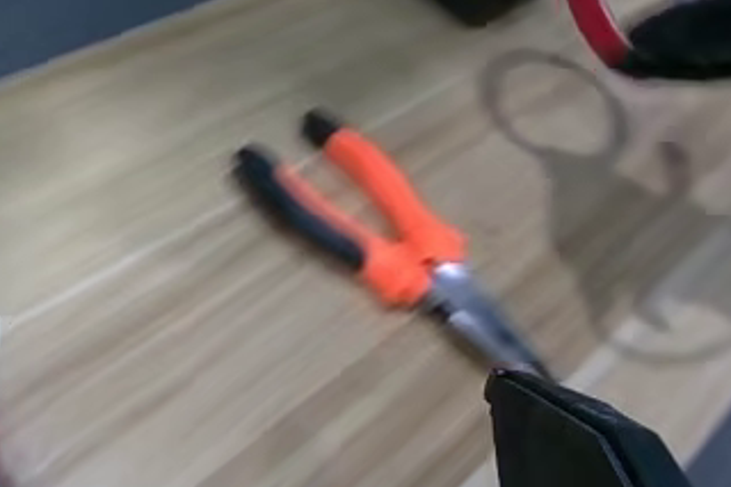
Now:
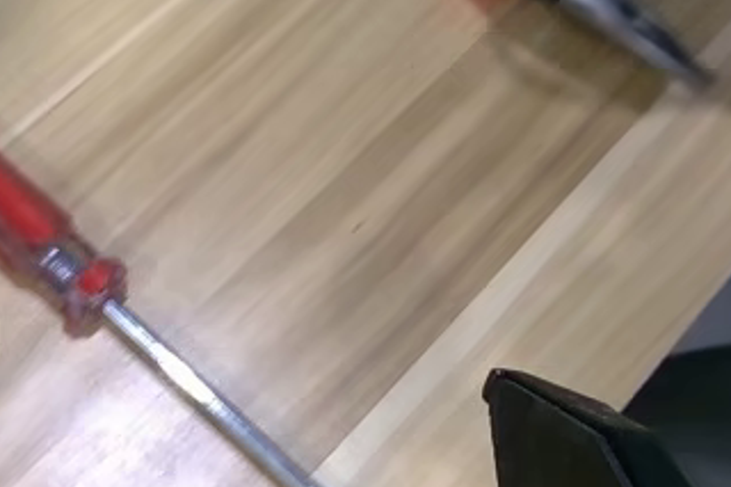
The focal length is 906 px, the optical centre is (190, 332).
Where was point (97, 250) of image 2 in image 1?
[16, 483]
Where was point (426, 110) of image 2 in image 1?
[332, 397]
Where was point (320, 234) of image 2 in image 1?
out of view
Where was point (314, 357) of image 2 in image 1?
out of view
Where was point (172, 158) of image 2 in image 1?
[98, 407]
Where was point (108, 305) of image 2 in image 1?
out of view
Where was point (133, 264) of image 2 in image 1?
out of view
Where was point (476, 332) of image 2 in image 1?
out of view
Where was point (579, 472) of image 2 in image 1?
on the gripper
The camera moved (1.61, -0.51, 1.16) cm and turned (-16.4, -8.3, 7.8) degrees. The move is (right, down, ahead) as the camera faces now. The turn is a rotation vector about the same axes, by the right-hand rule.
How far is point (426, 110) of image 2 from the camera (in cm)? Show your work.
Match in image 1: (332, 397)
Lens distortion: small
Corrected for the turn = (332, 397) rotated by (16.4, 8.3, -7.8) degrees = (466, 102)
Disparity in x = 466 - 426 = 40 px
Pixels from centre = 466 - 190 = 276 px
Depth = (focal length * move right - pixels from centre * move ahead) / disparity = (906 * 1.61 - 276 * 1.16) / 40 = (1458.66 - 320.16) / 40 = 1138.5 / 40 = 28.5 cm
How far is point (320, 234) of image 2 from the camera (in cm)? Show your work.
Match in image 1: out of view, so can't triangulate
Estimated depth: about 27.0 cm
